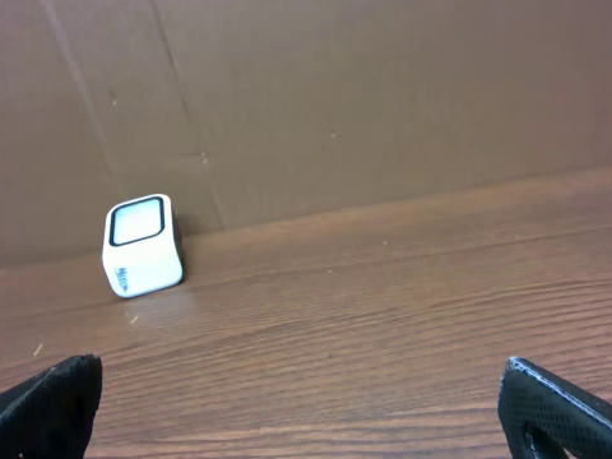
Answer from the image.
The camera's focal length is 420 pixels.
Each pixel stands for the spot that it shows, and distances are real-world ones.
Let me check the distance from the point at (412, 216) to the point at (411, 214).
0.2 inches
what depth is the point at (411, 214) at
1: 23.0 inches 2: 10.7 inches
1
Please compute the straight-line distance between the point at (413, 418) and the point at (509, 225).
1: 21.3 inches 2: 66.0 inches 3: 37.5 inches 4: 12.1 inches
4
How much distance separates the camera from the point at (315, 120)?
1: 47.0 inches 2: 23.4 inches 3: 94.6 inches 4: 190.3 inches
2
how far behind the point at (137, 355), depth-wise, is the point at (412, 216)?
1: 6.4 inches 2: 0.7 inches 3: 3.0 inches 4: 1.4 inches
1
